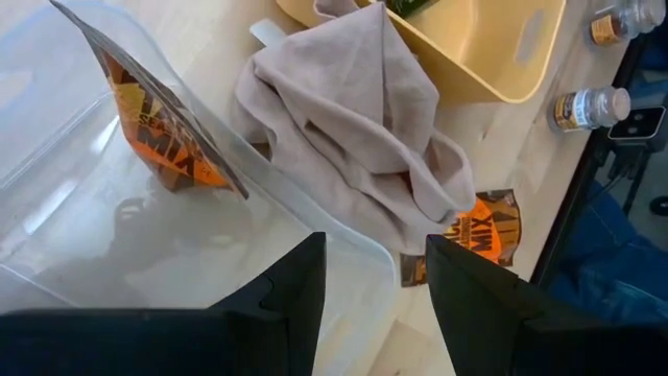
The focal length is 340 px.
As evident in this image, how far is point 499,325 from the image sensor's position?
0.210ft

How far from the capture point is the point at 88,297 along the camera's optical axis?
199 millimetres

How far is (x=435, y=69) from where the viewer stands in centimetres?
22.2

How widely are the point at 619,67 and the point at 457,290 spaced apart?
525 millimetres

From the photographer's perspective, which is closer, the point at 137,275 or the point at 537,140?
the point at 137,275

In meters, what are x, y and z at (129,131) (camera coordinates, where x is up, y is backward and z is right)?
(0.030, -0.164, -0.101)

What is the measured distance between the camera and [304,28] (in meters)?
0.25

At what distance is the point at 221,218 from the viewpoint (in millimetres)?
231

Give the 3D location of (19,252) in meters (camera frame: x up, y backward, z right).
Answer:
(-0.033, -0.185, -0.175)

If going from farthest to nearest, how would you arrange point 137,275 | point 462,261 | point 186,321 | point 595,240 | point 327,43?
point 595,240 > point 137,275 > point 327,43 > point 462,261 > point 186,321

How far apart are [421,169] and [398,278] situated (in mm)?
149

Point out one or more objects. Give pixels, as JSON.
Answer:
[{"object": "clear tray", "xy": [63, 240]}]

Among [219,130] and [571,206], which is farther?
[571,206]

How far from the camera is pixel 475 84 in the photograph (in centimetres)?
22.0

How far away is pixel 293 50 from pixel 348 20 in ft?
0.11

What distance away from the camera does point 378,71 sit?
0.19 metres

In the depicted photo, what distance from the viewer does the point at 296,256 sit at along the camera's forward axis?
8.6 centimetres

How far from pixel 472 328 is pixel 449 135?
265mm
